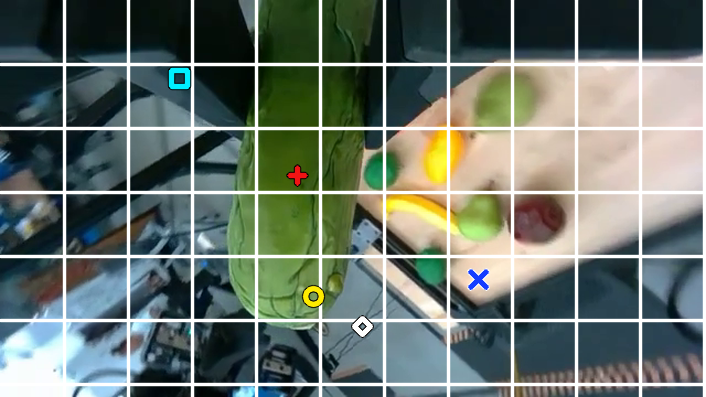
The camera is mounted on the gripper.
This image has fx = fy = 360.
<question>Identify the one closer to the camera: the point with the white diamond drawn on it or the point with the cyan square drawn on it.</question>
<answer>the point with the cyan square drawn on it</answer>
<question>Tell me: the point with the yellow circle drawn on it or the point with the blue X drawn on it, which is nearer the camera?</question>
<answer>the point with the yellow circle drawn on it</answer>
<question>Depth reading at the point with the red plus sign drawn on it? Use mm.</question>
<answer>about 78 mm</answer>
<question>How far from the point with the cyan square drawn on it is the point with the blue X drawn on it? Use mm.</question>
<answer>about 796 mm</answer>
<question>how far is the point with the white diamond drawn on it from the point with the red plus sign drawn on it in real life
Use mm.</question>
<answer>about 3428 mm</answer>
